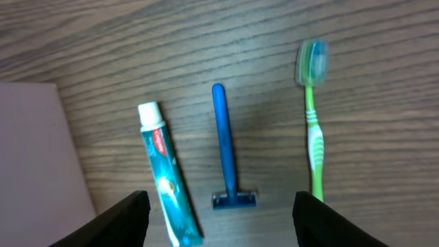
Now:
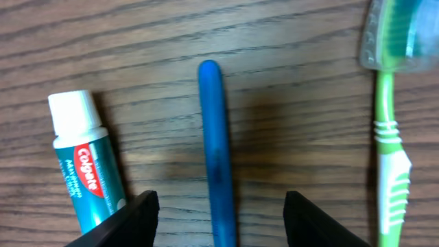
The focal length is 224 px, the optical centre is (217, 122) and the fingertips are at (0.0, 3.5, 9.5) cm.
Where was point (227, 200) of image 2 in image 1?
[229, 155]
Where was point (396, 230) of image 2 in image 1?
[318, 167]
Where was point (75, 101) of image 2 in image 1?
[151, 107]
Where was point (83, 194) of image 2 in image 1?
[156, 154]
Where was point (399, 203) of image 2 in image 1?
[318, 152]
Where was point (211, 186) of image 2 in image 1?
[221, 148]
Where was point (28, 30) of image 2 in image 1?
[121, 71]
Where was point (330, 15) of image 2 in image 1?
[279, 56]
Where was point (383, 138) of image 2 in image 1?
[309, 120]
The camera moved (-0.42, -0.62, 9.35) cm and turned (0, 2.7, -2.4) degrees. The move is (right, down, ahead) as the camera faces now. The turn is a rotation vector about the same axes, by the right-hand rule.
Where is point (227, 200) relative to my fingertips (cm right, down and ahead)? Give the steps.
Same point in image 1: (229, 155)
Lens distortion: small
Corrected for the turn = (229, 155) rotated by (0, -2.7, 2.4) degrees = (217, 155)
Parallax in y = 155 − 200 = -45 px
Pixels from centre = 155 − 122 = 33 px
Depth = (focal length × move down − pixels from centre × move ahead) / parallax = (224 × (-0.62) − 33 × 9.35) / (-45) = (-138.88 − 308.55) / (-45) = -447.43 / (-45) = 9.9 cm
Right of the camera = (x − centre x) × depth / focal length = (227 − 217) × 9.9 / 224 = 0.4 cm
Down from the camera = (y − centre y) × depth / focal length = (200 − 122) × 9.9 / 224 = 3.4 cm
From the fingertips = (right, down, depth) − fingertips = (0.4, 3.4, 9.9) − (0.0, 3.5, 9.5) = (0.4, -0.1, 0.4) cm
Between the fingers? yes
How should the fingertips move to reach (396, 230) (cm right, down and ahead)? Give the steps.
Same point in image 1: (318, 167)
Lens distortion: small
Corrected for the turn = (318, 167) rotated by (0, -2.7, 2.4) degrees = (304, 170)
Parallax in x = 304 − 396 = -92 px
Pixels from centre = 304 − 217 = 87 px
Depth = (focal length × move right − pixels from centre × move ahead) / parallax = (224 × (-0.42) − 87 × 9.35) / (-92) = (-94.08 − 813.45) / (-92) = -907.53 / (-92) = 9.9 cm
Right of the camera = (x − centre x) × depth / focal length = (396 − 217) × 9.9 / 224 = 7.9 cm
Down from the camera = (y − centre y) × depth / focal length = (230 − 122) × 9.9 / 224 = 4.8 cm
From the fingertips = (right, down, depth) − fingertips = (7.9, 4.8, 9.9) − (0.0, 3.5, 9.5) = (7.9, 1.3, 0.4) cm
Between the fingers? no
